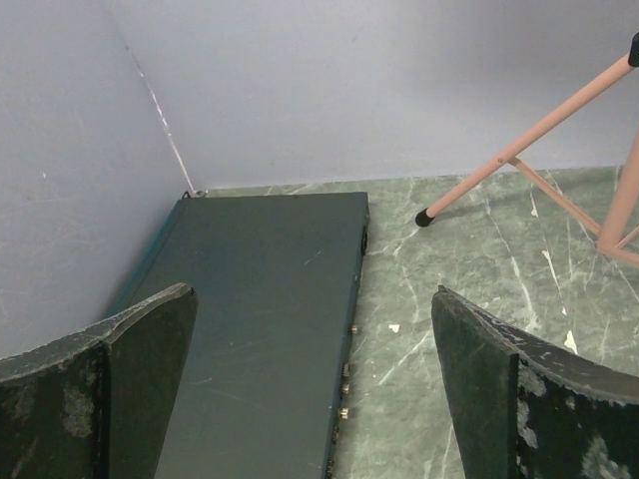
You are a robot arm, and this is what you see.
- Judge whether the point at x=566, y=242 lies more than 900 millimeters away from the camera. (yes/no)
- No.
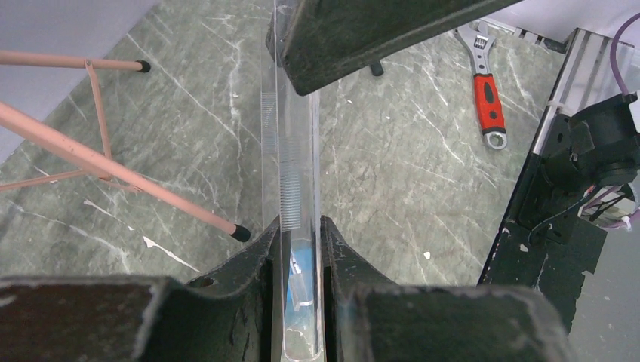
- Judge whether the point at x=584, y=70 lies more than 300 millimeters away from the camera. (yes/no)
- Yes.
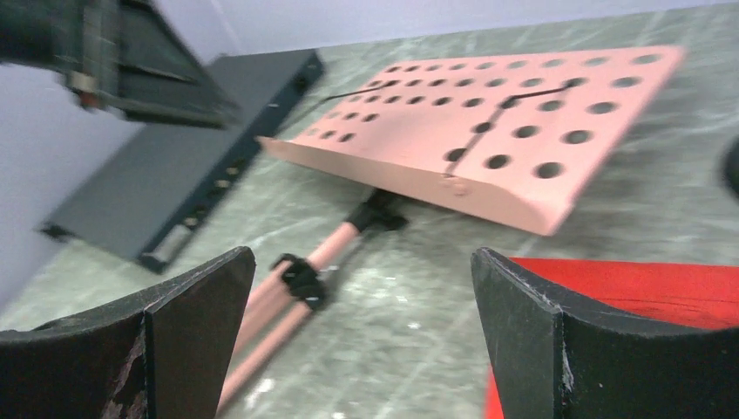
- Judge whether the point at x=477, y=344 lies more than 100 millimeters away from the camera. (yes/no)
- Yes.
